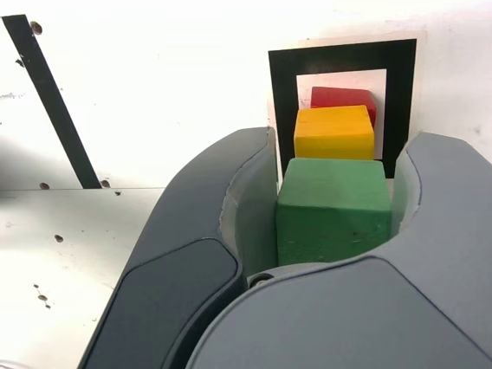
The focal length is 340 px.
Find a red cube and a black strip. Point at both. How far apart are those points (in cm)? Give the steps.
Red cube: pixel (324, 96), depth ~ 23.8 cm
Black strip: pixel (31, 56), depth ~ 25.5 cm
Offset in the image plane ~ 22.3 cm
Depth offset = 25.5 - 23.8 = 1.7 cm
Distance = sqrt(offset in the image plane**2 + depth offset**2) = sqrt(22.3**2 + 1.7**2) = 22.4 cm
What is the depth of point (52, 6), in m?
0.235
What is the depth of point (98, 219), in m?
0.332
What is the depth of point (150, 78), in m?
0.252
